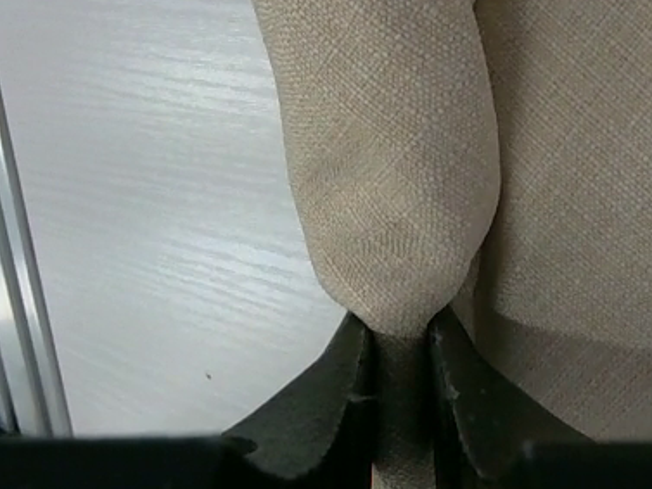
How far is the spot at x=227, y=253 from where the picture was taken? 198 mm
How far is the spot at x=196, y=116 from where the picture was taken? 187 mm
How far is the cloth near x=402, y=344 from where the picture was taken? 131 mm
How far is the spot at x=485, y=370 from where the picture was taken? 104 mm
